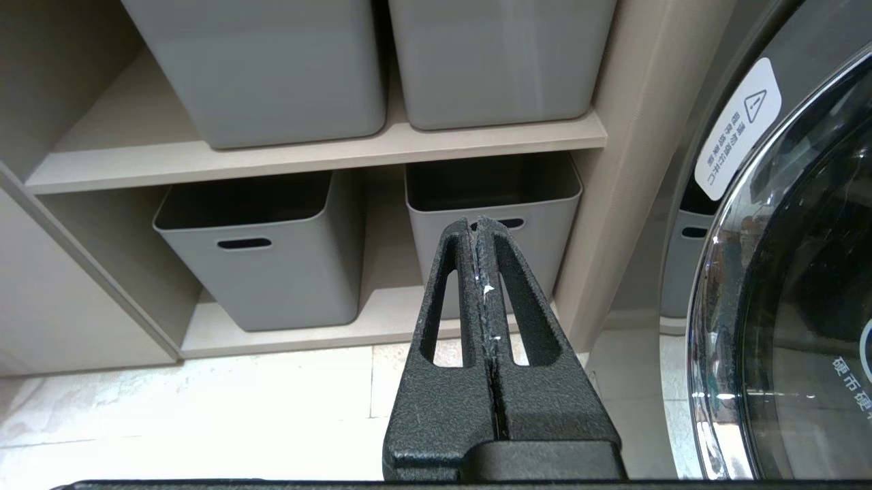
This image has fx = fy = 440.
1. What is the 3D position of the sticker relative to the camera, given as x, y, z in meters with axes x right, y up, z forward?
[0.213, 0.087, 0.295]
